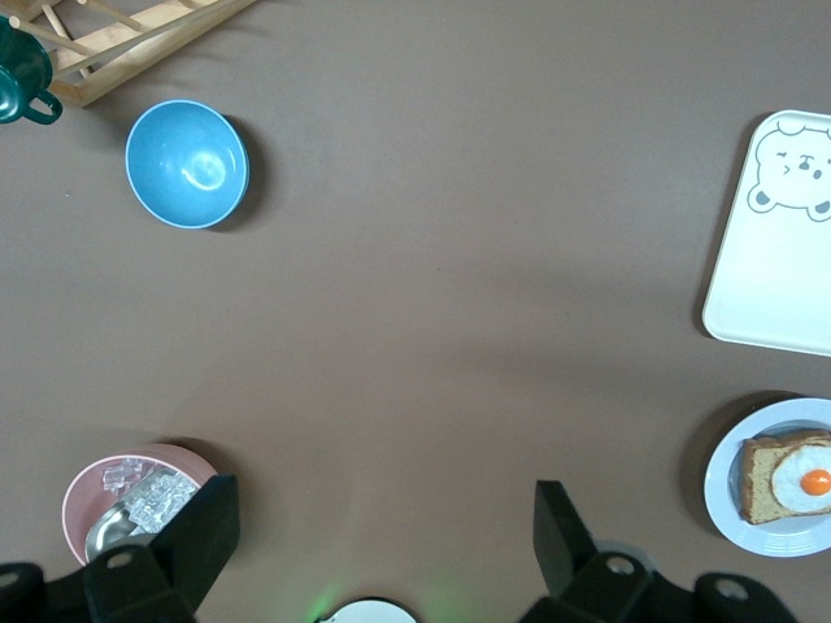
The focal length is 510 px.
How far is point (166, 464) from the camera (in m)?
0.586
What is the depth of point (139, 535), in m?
0.615
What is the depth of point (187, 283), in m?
0.627
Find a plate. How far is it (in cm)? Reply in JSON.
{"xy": [769, 297], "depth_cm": 60.2}
